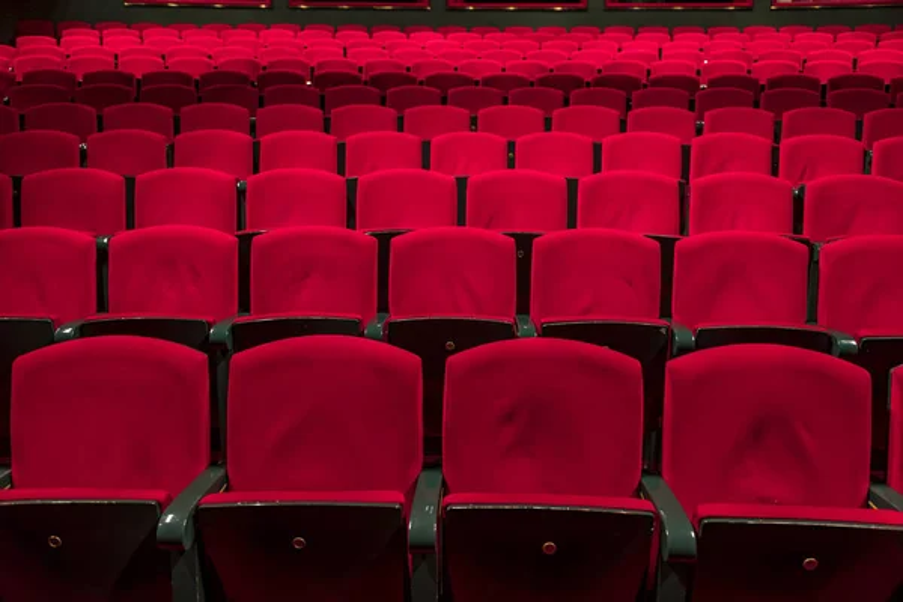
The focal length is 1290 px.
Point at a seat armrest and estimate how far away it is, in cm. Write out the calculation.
Location: (670, 521)
Endpoints: (652, 474), (687, 562)
Size in pixels = √((687 - 652)² + (562 - 474)²) = 95 px
Actual size ≈ 19.9 cm
Distance from the camera = focal length · actual size / size in pixels = 1290 · 19.9 / 95 = 270.2 cm
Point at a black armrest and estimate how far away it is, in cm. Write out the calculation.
Location: (185, 507)
Endpoints: (163, 545), (217, 467)
Size in pixels = √((217 - 163)² + (545 - 467)²) = 95 px
Actual size ≈ 20.3 cm
Distance from the camera = focal length · actual size / size in pixels = 1290 · 20.3 / 95 = 275.7 cm
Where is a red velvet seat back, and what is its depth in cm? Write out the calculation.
Location: (766, 428)
Endpoints: (664, 420), (870, 435)
Size in pixels = √((870 - 664)² + (435 - 420)²) = 207 px
Actual size ≈ 49.6 cm
Distance from the camera = focal length · actual size / size in pixels = 1290 · 49.6 / 207 = 309.1 cm
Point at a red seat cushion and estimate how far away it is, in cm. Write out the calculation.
Location: (548, 501)
Endpoints: (443, 498), (653, 506)
Size in pixels = √((653 - 443)² + (506 - 498)²) = 210 px
Actual size ≈ 44.1 cm
Distance from the camera = focal length · actual size / size in pixels = 1290 · 44.1 / 210 = 270.9 cm
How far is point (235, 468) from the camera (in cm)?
313.1
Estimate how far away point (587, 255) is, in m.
4.23
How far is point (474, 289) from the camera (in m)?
4.25
